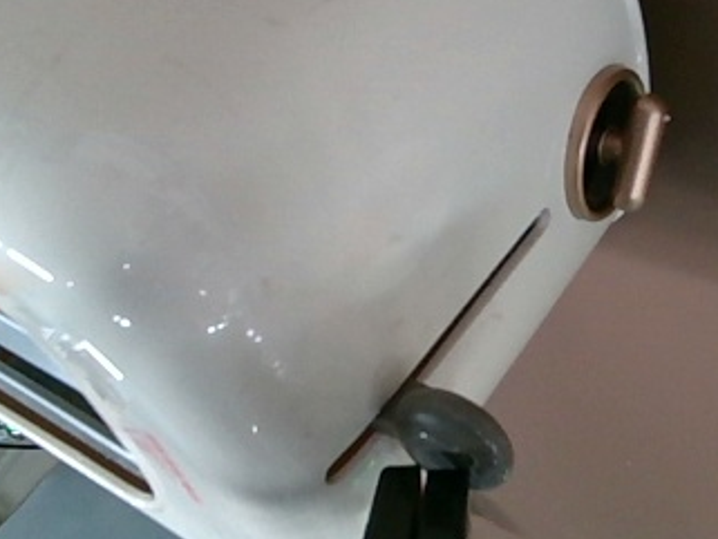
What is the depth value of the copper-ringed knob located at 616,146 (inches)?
around 8.1 inches
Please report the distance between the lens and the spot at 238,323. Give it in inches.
around 5.7 inches
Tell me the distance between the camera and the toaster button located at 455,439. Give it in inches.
around 6.1 inches
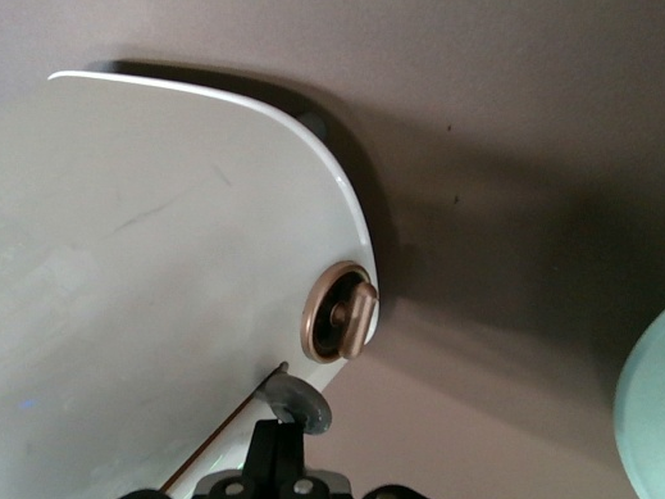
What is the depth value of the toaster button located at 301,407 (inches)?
around 6.0 inches
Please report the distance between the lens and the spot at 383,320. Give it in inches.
around 9.7 inches
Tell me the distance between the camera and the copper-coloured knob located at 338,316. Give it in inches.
around 7.2 inches
